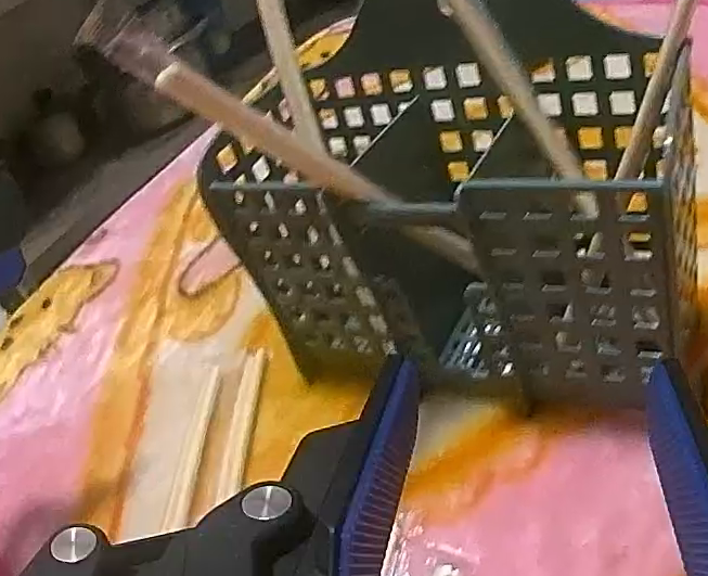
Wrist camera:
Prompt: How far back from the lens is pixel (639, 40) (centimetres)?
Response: About 20.0 centimetres.

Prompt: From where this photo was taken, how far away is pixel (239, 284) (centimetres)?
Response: Roughly 39.6 centimetres from the viewpoint.

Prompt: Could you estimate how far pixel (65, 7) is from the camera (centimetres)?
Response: Estimated at 122.8 centimetres.

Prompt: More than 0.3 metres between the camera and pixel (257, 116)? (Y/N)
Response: N

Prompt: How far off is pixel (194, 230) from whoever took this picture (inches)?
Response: Approximately 18.8 inches.

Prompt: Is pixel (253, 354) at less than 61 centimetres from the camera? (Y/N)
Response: Y

